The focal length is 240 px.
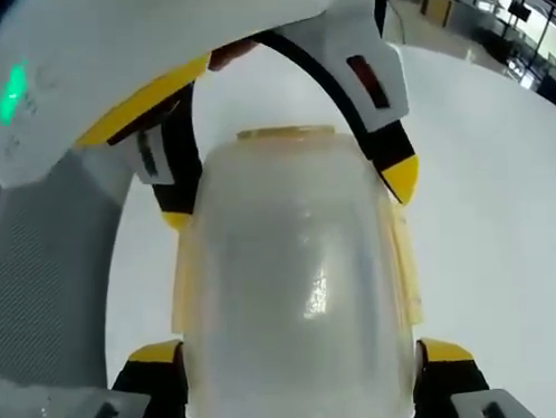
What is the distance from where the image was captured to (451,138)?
227 mm

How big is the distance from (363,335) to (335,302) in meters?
0.03

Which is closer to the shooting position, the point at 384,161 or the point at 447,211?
the point at 384,161

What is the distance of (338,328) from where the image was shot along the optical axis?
0.419 ft

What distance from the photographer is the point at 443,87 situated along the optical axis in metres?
0.28

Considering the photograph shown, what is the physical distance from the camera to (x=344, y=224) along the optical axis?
16.0 cm

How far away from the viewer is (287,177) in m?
0.18

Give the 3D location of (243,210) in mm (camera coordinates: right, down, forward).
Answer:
(-24, 1, 167)

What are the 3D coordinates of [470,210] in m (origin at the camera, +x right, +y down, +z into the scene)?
(0.192, -0.004, 0.180)

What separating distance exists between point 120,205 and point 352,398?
0.985 ft

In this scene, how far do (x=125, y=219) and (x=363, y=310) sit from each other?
0.25 metres

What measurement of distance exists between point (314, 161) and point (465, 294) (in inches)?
6.79

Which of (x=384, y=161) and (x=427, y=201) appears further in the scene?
(x=427, y=201)

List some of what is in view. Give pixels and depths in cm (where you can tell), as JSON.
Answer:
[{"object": "container", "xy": [295, 291], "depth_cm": 14.4}, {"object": "mesh chair", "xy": [39, 281]}]

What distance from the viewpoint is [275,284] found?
0.15 m

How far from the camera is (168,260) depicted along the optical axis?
0.19m

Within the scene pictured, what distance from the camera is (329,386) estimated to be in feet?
0.35

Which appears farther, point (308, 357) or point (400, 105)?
point (308, 357)
